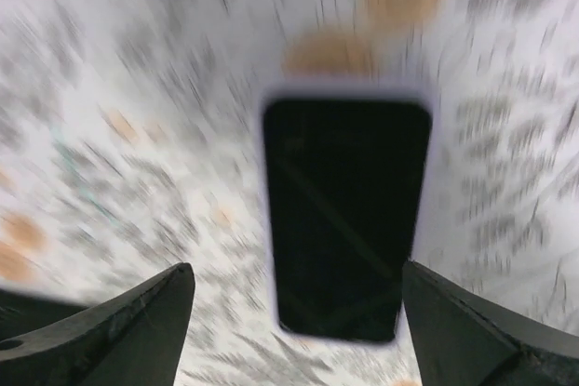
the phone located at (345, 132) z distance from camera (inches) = 6.9
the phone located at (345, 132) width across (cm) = 7.5
